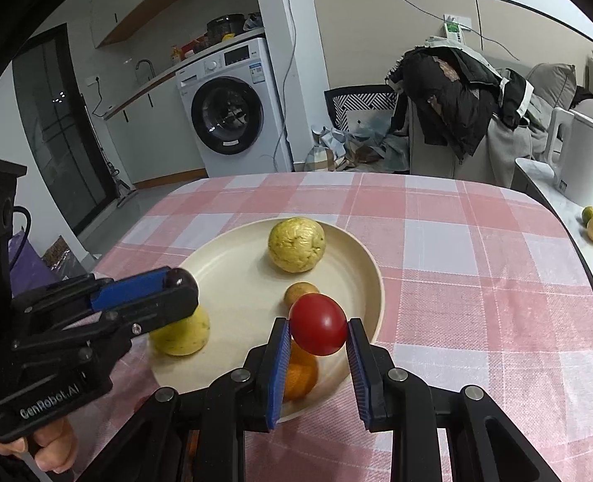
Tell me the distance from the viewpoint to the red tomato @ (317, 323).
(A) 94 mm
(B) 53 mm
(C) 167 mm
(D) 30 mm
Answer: (A)
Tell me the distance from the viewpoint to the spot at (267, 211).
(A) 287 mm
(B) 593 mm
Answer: (A)
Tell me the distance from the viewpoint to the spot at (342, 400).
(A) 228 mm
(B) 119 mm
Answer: (B)
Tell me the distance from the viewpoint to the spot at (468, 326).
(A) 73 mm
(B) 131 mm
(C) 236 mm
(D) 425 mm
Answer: (B)
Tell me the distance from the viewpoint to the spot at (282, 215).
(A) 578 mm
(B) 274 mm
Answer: (B)
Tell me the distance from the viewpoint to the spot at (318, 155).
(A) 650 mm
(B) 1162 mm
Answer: (B)
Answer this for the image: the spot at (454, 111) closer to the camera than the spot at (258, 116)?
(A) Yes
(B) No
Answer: (A)
